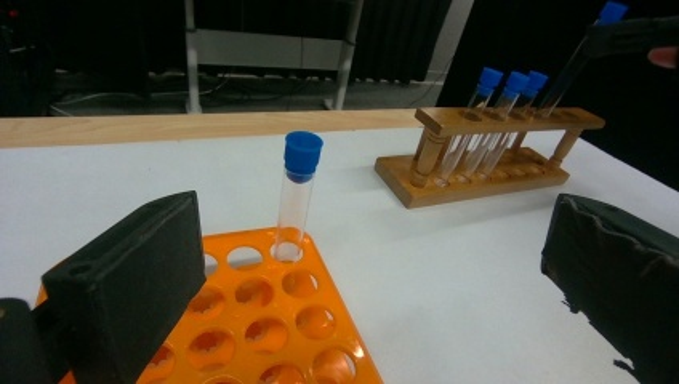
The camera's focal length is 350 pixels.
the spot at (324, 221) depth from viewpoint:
288mm
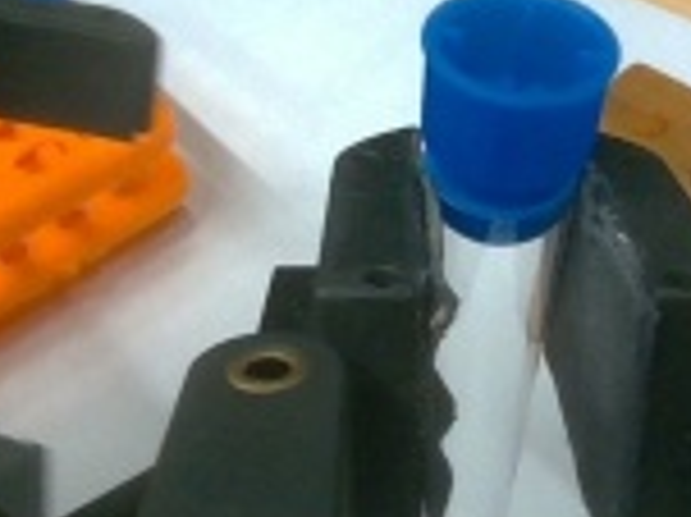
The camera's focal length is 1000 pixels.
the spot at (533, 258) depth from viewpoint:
80mm
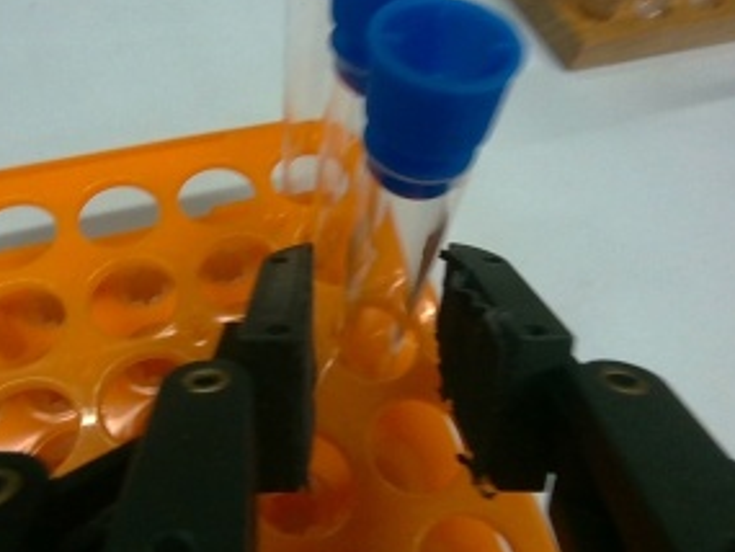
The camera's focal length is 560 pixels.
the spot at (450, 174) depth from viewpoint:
65mm
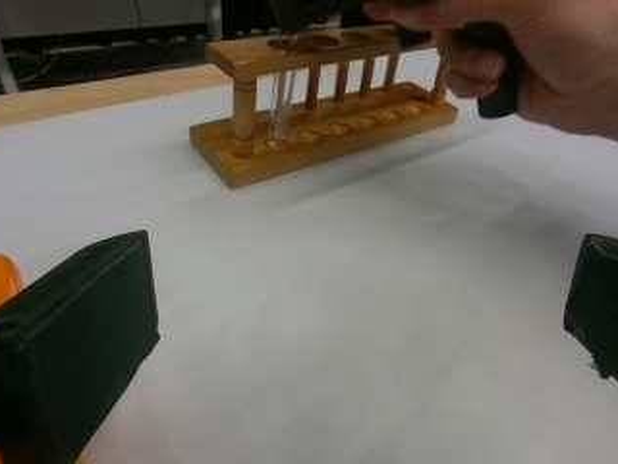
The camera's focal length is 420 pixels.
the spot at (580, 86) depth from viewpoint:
213mm
